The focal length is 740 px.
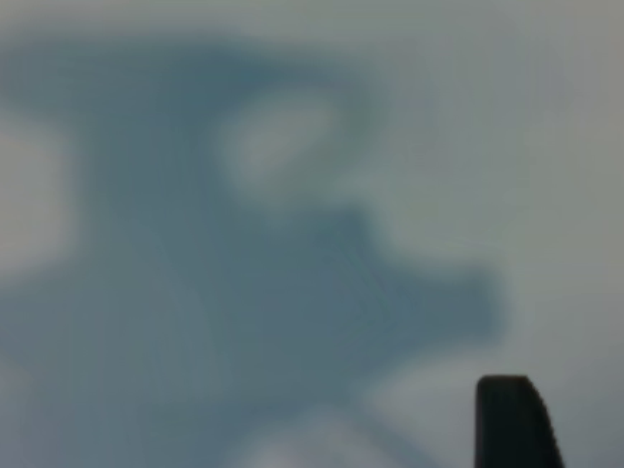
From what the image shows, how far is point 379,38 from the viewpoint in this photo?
0.240 m

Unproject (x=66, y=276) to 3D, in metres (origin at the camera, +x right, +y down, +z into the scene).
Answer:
(-0.075, 0.013, 0.232)

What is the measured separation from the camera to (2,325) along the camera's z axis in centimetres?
23.1

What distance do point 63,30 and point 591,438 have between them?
0.207m

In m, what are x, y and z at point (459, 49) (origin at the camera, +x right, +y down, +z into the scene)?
(0.049, -0.061, 0.239)

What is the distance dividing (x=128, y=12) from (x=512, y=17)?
0.127 m

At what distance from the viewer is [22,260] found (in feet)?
0.765

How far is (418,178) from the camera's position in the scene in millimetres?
234

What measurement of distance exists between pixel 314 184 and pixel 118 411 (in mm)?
89

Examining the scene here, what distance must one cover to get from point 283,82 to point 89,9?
68 mm

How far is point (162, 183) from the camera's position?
234mm

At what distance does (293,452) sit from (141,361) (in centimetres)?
5.3

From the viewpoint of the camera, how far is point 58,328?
0.230 meters

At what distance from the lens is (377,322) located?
0.227 m

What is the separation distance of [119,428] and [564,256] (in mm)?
143

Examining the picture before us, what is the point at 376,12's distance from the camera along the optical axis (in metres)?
0.241

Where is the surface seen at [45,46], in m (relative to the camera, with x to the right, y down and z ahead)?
(-0.086, -0.061, 0.241)

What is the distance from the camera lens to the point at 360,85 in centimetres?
23.8
